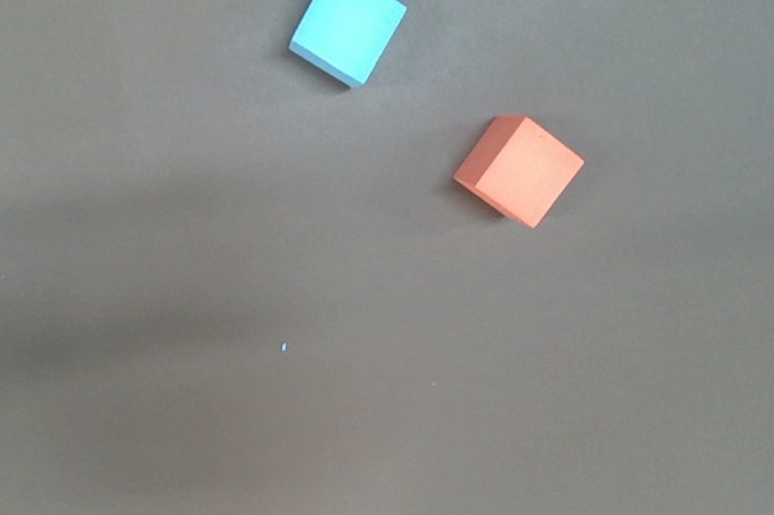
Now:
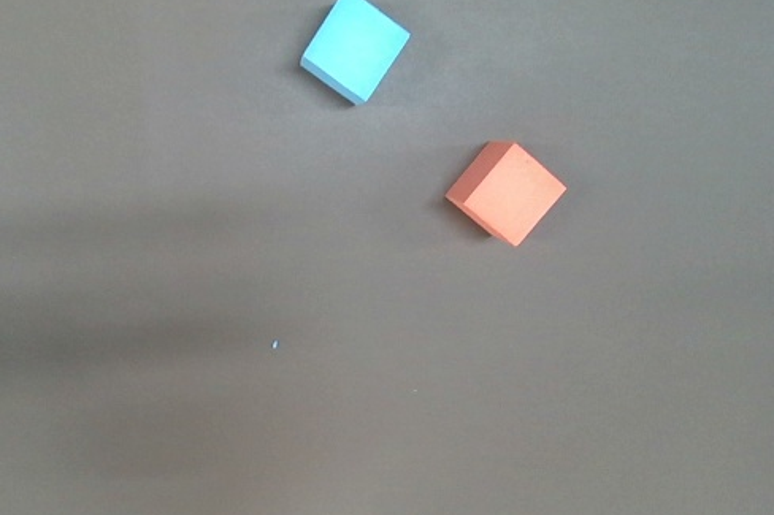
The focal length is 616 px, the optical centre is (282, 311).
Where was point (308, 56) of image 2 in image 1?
[297, 39]
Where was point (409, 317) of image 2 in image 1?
[423, 308]
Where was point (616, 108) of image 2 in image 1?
[631, 70]
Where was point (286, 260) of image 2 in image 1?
[289, 258]
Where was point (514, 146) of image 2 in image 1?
[525, 120]
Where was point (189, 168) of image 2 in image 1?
[179, 169]
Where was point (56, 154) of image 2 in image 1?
[36, 164]
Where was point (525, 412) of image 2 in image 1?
[550, 397]
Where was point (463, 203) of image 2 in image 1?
[474, 184]
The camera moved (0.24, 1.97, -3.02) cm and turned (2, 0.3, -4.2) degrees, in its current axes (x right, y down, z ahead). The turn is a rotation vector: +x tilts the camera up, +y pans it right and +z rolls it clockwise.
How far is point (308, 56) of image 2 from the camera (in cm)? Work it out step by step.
In image 1: (297, 39)
Lens distortion: small
With the camera's turn undone = (297, 39) rotated by (-2, -0.3, 4.2) degrees = (312, 66)
Shift in y = 66 - 56 = 10 px
Pixels from centre = 66 - 311 = -245 px
Depth = (focal length × move down - pixels from centre × move ahead) / shift = (616 × 1.97 - (-245) × (-3.02)) / 10 = (1213.52 - 739.9) / 10 = 473.62 / 10 = 47.4 cm
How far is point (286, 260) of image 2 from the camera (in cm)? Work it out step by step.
In image 1: (289, 258)
Lens distortion: small
With the camera's turn undone = (289, 258) rotated by (-2, -0.3, 4.2) degrees = (289, 280)
Shift in y = 280 - 260 = 20 px
Pixels from centre = 280 - 311 = -31 px
Depth = (focal length × move down - pixels from centre × move ahead) / shift = (616 × 1.97 - (-31) × (-3.02)) / 20 = (1213.52 - 93.62) / 20 = 1119.9 / 20 = 56.0 cm
